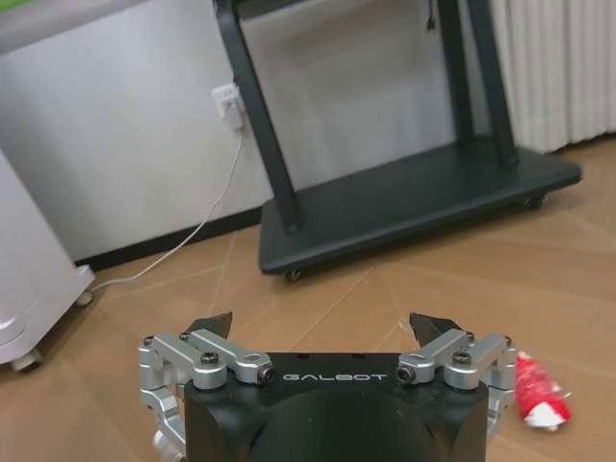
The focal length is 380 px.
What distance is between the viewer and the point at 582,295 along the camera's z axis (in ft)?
1.901

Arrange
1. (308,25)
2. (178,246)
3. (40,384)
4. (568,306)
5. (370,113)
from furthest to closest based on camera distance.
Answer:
(178,246)
(370,113)
(308,25)
(40,384)
(568,306)

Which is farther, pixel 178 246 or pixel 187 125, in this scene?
pixel 178 246

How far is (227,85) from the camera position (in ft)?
3.516

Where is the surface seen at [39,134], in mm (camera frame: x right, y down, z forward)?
(-789, -301, 1118)

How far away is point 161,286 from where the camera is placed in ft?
3.442

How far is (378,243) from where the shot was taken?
30.84 inches

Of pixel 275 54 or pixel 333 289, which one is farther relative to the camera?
pixel 275 54

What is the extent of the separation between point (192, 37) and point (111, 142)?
15.71 inches

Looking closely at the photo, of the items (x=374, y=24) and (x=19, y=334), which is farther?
(x=374, y=24)

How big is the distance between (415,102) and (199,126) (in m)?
0.645

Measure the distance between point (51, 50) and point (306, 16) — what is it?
706 mm

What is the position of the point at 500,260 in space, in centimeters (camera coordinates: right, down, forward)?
(37.6, 4.9, 71.3)

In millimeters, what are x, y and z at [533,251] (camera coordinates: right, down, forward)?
(436, 32, 707)

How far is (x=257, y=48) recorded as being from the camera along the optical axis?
1.036 m

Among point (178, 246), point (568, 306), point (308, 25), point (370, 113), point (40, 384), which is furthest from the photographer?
point (178, 246)

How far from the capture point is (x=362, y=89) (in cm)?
109.1

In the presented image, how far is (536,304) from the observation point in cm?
59.2

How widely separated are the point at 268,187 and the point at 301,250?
0.450 metres

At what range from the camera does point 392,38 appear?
3.403 feet

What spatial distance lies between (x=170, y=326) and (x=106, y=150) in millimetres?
631

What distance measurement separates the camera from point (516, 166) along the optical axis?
846 millimetres

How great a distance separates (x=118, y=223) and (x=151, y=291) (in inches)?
13.39
